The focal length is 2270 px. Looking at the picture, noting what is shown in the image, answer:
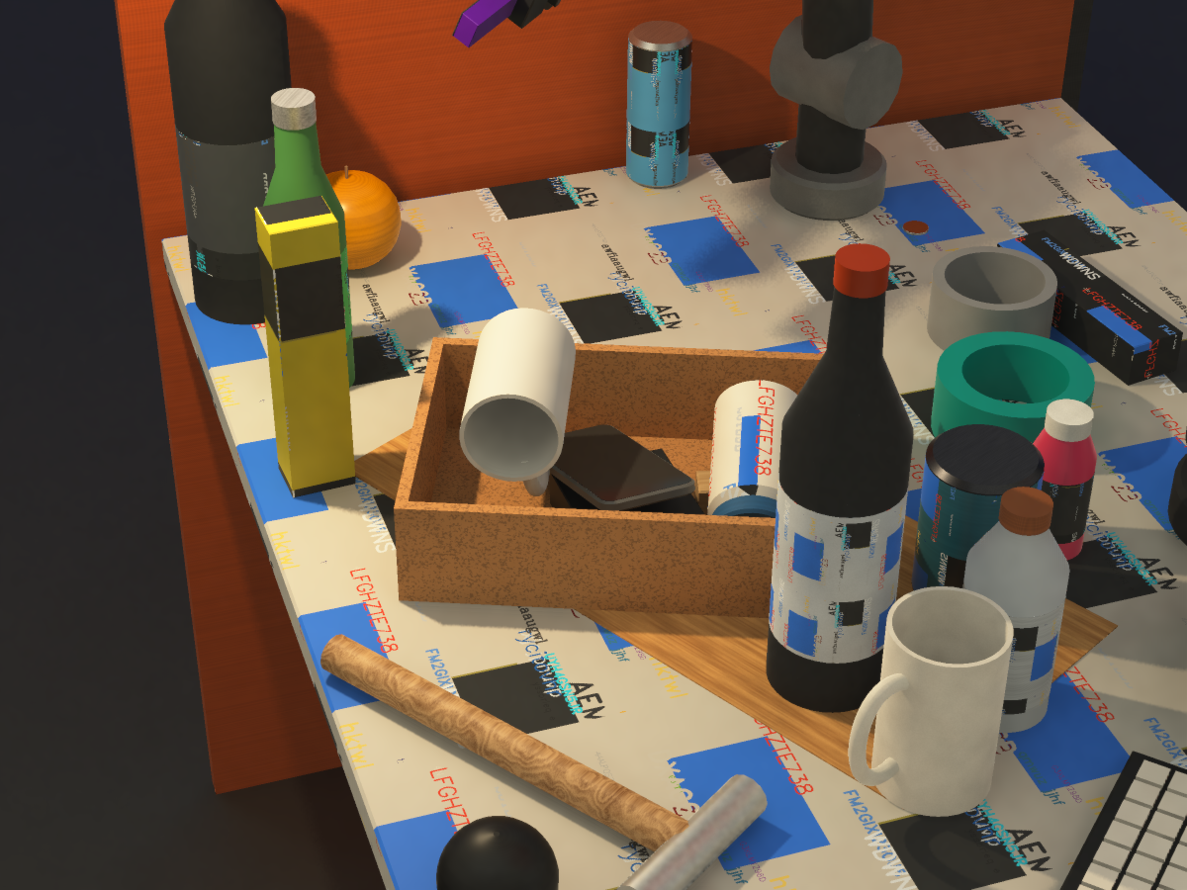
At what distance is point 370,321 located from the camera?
5.743 feet

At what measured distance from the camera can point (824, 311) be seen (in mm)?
1768

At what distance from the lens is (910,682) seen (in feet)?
4.162

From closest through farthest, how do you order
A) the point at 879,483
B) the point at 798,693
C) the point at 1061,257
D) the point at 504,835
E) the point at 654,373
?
the point at 504,835 < the point at 879,483 < the point at 798,693 < the point at 654,373 < the point at 1061,257

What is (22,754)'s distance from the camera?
228.0cm

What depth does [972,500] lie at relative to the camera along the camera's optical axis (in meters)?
1.400

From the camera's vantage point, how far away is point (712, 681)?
1.411 metres

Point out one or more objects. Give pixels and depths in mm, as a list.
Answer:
- bottle (840,503): 1296 mm

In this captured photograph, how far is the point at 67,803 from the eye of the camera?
222.4 cm

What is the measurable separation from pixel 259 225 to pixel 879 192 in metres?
0.623

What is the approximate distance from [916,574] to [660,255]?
46.3cm

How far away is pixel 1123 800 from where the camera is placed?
1310mm

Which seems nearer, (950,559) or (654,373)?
(950,559)

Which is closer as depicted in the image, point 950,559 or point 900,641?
point 900,641

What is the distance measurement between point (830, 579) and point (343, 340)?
38.4 cm

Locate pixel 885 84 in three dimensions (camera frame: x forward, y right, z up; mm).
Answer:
(1840, 237, 293)

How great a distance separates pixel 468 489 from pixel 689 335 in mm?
259

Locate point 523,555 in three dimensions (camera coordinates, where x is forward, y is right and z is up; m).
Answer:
(1.445, -0.044, -0.070)
